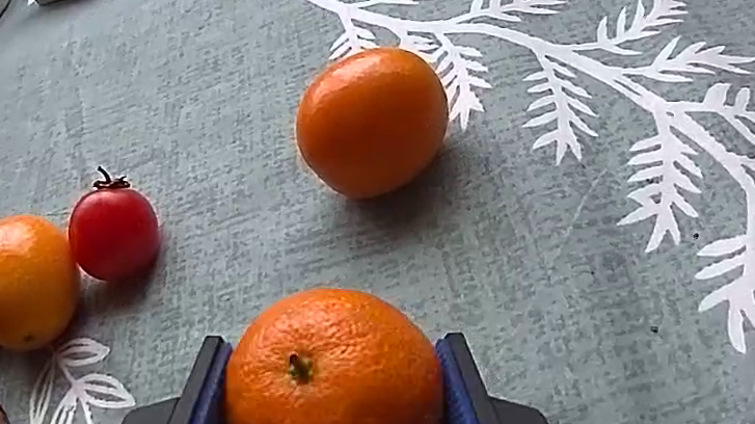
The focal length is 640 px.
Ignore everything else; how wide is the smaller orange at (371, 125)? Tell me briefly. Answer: Something like 4.1 cm.
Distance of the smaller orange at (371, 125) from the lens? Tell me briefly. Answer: 16.1 cm from the camera.
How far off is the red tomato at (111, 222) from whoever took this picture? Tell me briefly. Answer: 18.5 cm or so.
